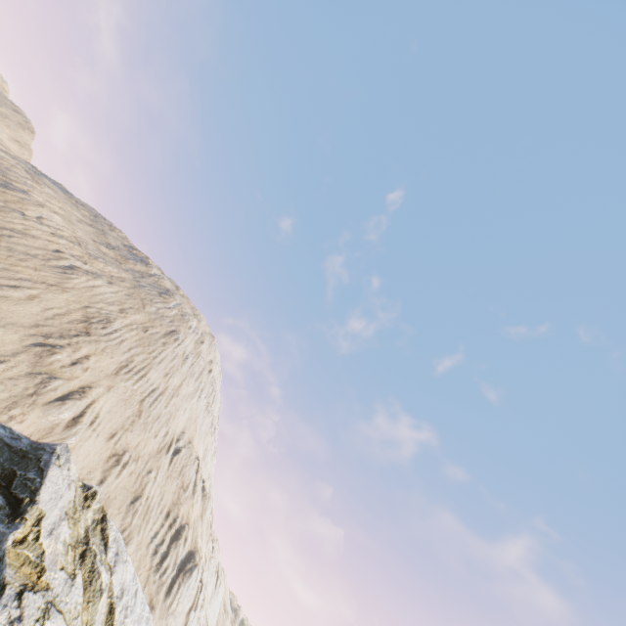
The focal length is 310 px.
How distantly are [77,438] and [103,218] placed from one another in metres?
65.0

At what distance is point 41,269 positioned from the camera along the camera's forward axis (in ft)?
123

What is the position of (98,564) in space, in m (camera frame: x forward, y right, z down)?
(13.67, -9.38, 11.00)

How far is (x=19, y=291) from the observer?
32.3 metres

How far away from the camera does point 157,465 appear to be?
42188 millimetres

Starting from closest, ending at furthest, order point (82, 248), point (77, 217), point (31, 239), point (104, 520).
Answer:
1. point (104, 520)
2. point (31, 239)
3. point (82, 248)
4. point (77, 217)

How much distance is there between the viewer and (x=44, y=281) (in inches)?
1442

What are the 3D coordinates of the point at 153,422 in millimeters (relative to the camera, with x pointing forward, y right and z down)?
(45062, -23024, 15701)

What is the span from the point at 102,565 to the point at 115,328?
124 ft

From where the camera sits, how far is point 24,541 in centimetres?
1137

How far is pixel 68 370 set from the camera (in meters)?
32.9

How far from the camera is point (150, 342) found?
52031 millimetres

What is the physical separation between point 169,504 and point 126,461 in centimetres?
963

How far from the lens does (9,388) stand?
84.5 ft

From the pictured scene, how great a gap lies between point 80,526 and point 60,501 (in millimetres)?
2017

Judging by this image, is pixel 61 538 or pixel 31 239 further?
pixel 31 239

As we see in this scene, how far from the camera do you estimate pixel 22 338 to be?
30062mm

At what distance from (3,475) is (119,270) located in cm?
5200

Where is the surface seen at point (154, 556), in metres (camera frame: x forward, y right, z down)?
(33.59, -17.06, 26.09)

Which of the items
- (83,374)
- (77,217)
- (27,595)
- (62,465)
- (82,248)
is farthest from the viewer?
(77,217)

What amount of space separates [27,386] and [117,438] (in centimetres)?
1255

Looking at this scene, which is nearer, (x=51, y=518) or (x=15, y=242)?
(x=51, y=518)

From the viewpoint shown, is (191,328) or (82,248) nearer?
(82,248)
